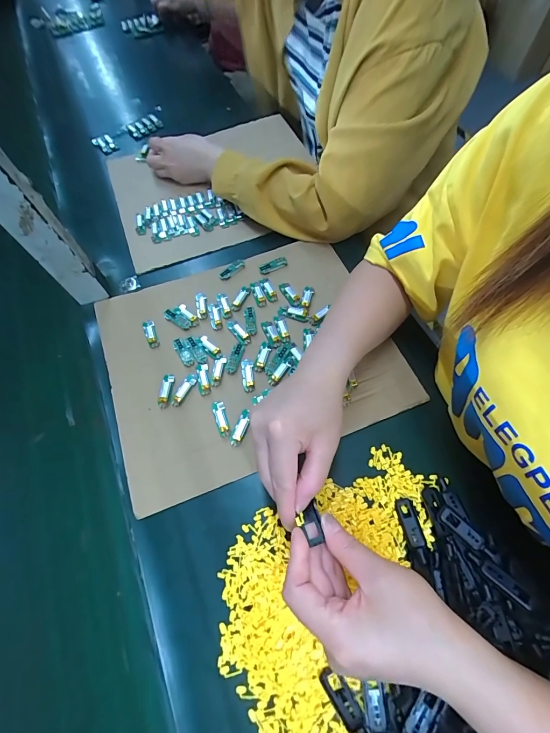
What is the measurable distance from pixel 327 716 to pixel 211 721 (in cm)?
9.5

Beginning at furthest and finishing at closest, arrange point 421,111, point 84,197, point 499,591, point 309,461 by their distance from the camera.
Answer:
point 84,197 → point 421,111 → point 499,591 → point 309,461

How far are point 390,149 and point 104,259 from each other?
0.425 m

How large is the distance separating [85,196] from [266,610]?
681 mm

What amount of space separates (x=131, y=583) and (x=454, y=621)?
0.292 meters

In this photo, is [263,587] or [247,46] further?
[247,46]

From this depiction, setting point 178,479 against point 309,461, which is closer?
point 309,461

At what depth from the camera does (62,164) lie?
2.007 feet

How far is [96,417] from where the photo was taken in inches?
16.38

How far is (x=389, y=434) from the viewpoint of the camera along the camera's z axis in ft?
1.243

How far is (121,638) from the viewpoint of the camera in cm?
32.0

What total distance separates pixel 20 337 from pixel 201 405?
29.0cm

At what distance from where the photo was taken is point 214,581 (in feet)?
1.059

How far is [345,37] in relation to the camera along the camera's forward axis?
0.397 metres

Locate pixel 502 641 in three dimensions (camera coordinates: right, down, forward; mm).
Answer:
(188, 227, 281)

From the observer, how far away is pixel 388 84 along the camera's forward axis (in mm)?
377

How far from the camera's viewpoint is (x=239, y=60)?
80.7cm

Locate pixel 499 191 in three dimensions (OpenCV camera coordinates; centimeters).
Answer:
(15.6, -12.2, 23.6)

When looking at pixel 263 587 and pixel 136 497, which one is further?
pixel 136 497

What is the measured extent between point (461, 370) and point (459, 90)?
0.411m

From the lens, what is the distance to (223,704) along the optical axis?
0.284 m

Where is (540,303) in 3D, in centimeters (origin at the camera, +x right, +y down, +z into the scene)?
(15.8, -3.8, 20.2)

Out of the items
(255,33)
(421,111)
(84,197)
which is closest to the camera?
(421,111)
